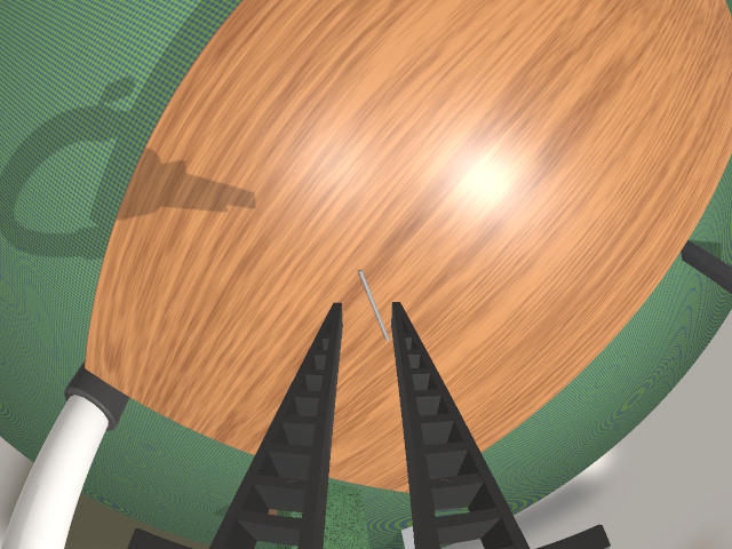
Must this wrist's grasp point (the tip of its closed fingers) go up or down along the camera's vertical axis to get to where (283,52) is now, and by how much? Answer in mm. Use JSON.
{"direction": "up", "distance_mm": 163}

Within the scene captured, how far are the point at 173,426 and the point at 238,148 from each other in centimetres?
167.2

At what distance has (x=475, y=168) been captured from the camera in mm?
218

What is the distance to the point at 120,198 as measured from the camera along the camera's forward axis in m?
0.75

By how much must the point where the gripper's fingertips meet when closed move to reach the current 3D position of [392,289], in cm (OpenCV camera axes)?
(2.2, -0.3, 13.8)

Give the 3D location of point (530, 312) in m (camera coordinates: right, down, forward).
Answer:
(0.175, 0.041, 0.296)

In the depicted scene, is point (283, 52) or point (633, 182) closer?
point (283, 52)

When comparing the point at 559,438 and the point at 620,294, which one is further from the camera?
the point at 559,438

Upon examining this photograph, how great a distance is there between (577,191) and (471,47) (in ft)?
0.53

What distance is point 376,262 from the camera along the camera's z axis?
0.24 m

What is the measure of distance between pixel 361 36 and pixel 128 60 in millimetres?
930

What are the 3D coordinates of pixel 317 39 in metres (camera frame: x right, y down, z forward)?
(-0.032, -0.155, 0.162)

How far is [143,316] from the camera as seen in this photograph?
0.783 feet

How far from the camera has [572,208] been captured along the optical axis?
0.24 meters

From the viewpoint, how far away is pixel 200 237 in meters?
0.21

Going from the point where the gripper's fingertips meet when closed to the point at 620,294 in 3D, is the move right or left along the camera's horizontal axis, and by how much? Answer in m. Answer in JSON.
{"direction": "right", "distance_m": 0.336}

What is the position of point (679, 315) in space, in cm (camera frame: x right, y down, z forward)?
(249.3, 32.2, 153.5)

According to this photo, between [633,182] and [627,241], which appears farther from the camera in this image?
[627,241]

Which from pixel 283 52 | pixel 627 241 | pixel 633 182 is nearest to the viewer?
pixel 283 52

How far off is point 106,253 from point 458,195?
30.3cm

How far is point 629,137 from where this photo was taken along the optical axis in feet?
0.70

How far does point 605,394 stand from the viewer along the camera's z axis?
1.75 m

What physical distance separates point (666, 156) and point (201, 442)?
6.511 feet

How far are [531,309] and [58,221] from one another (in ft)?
4.58

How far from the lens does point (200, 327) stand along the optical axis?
0.828 ft

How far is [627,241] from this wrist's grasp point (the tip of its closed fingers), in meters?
0.35

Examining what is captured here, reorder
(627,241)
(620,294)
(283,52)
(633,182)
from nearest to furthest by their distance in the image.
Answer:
(283,52)
(633,182)
(627,241)
(620,294)
